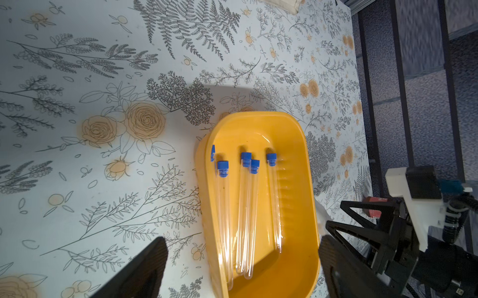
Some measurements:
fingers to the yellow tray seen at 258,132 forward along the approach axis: 7.7 inches
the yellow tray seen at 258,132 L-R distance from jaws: 1.1 inches right
